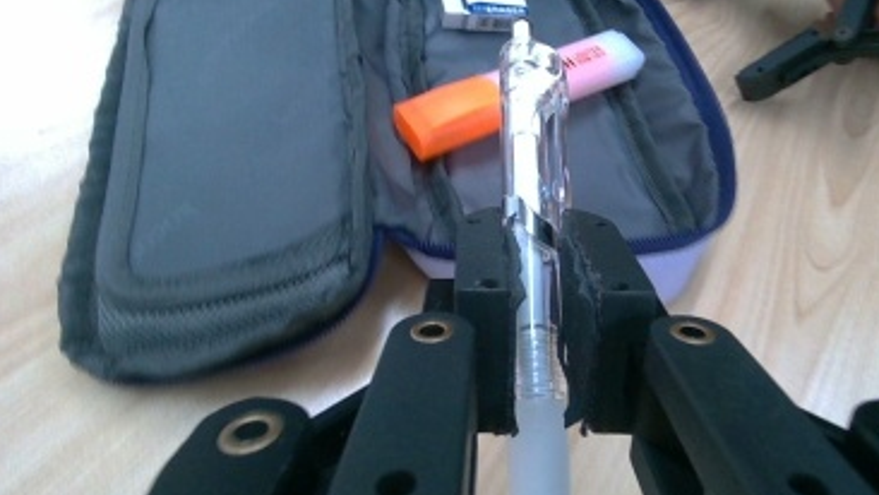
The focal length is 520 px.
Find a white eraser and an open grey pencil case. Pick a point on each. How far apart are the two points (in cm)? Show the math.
White eraser: at (488, 6), depth ~ 25.1 cm
Open grey pencil case: at (234, 176), depth ~ 17.2 cm
Difference in the image plane ~ 12.7 cm
Depth difference = 25.1 - 17.2 = 7.9 cm
Total distance = sqrt(difference in the image plane**2 + depth difference**2) = sqrt(12.7**2 + 7.9**2) = 15.0 cm
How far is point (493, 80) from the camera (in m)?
0.210
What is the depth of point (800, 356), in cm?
20.1
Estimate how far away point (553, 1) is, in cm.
27.4
